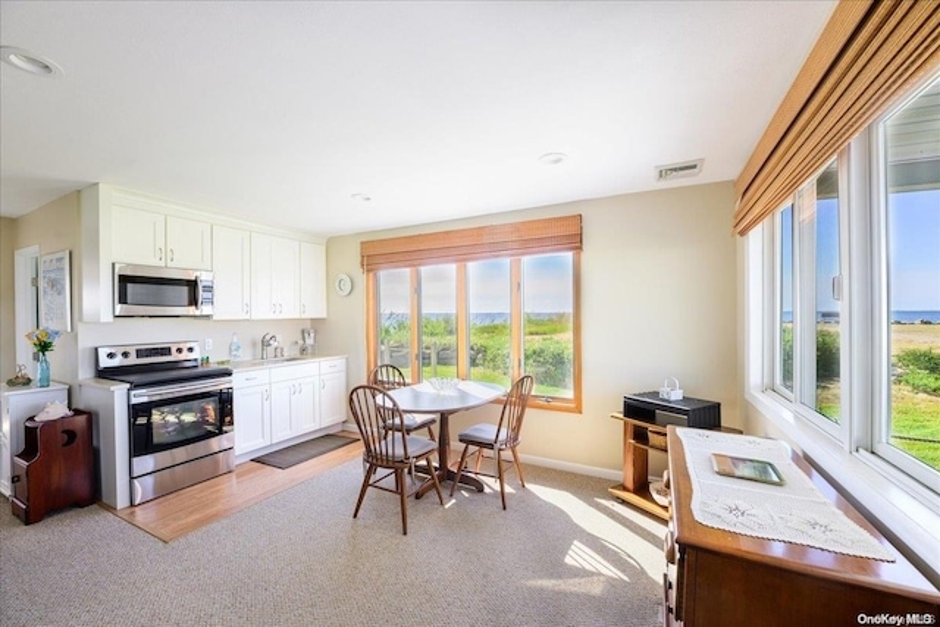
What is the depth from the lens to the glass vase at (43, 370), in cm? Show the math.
Edge pixels: (42, 352), (43, 387)
Physical size parallel to the image plane: about 27.3 cm
Size in the image = sqrt((43 - 42)^2 + (387 - 352)^2) = 35 px
Focal length: about 390 px
Distance = focal length * physical size / size in the image = 390 * 27.3 / 35 = 304.2 cm
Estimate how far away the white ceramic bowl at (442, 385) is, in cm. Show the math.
Edge pixels: (426, 381), (459, 383)
Physical size parallel to the image plane: about 27.7 cm
Size in the image = sqrt((459 - 426)^2 + (383 - 381)^2) = 33 px
Distance = focal length * physical size / size in the image = 390 * 27.7 / 33 = 327.4 cm
